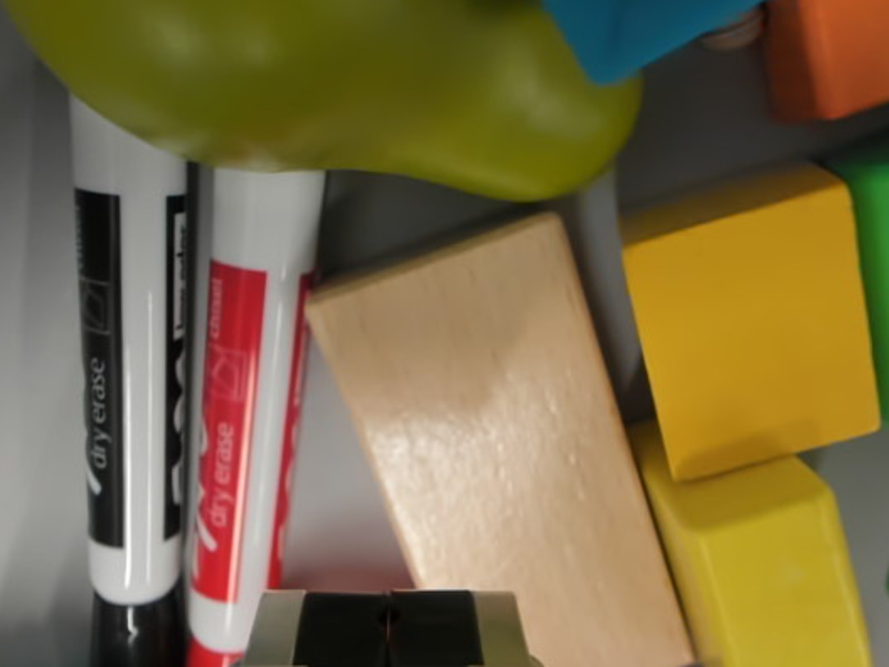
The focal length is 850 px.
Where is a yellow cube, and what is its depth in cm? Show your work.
Location: (743, 278)
Opposite edges: (643, 347), (863, 295)
Span in pixels = √((863 − 643)² + (347 − 295)²) = 226 px
Actual span ≈ 3.3 cm
Distance = focal length × actual span / span in pixels = 850 × 3.3 / 226 = 12.4 cm
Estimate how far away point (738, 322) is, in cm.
13.0
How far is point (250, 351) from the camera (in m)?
0.149
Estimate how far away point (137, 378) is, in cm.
15.0
